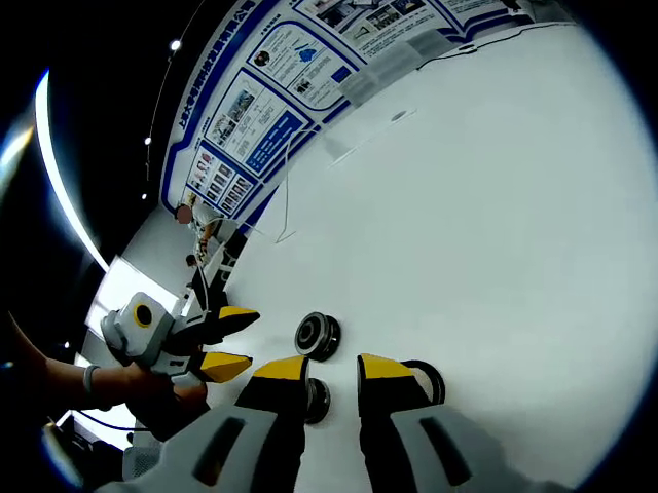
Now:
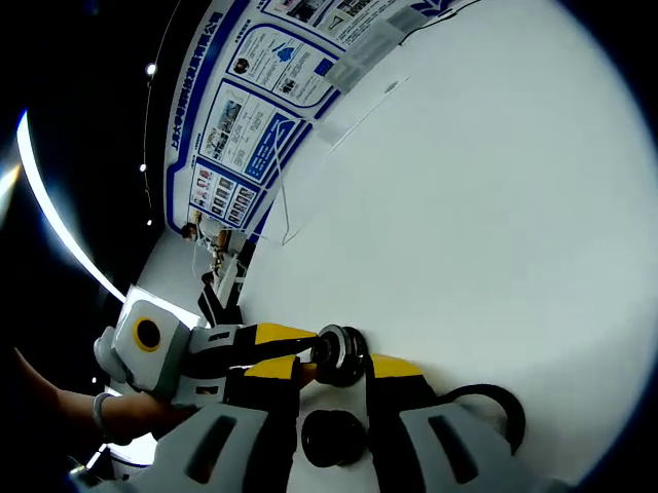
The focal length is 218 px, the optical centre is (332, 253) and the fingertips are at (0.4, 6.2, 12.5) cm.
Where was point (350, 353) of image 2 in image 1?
[327, 335]
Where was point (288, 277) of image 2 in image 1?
[279, 272]
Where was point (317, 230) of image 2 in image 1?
[312, 235]
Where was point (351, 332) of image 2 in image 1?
[330, 320]
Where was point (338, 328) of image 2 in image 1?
[321, 315]
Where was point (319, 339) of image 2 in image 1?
[304, 322]
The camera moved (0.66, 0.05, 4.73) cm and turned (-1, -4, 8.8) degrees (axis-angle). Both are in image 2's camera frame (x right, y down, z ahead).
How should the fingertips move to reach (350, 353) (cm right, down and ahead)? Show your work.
Same point in image 1: (327, 335)
Lens distortion: too large to triangulate
Depth ~ 12.0 cm
Right of the camera ~ 1.0 cm
Down from the camera ~ 5.9 cm
Offset = (right, down, depth) - fingertips = (1.0, 5.9, 12.0) - (0.4, 6.2, 12.5) = (0.6, -0.3, -0.5) cm
If I closed now, would that point be between the fingertips? yes
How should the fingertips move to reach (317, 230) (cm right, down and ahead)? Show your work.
Same point in image 1: (312, 235)
Lens distortion: small
With the camera's turn undone = (312, 235) rotated by (1, 4, -8.8) degrees = (324, 233)
Shift in x = 324 - 317 = 7 px, too small to triangulate
Depth ~ 30.4 cm
Right of the camera = (x - centre x) * depth / focal length = (317 - 332) * 30.4 / 218 = -2.1 cm
Down from the camera = (y - centre y) * depth / focal length = (230 - 253) * 30.4 / 218 = -3.2 cm
Offset = (right, down, depth) - fingertips = (-2.1, -3.2, 30.4) - (0.4, 6.2, 12.5) = (-2.5, -9.4, 17.9) cm
If I closed now, would that point be between the fingertips? no
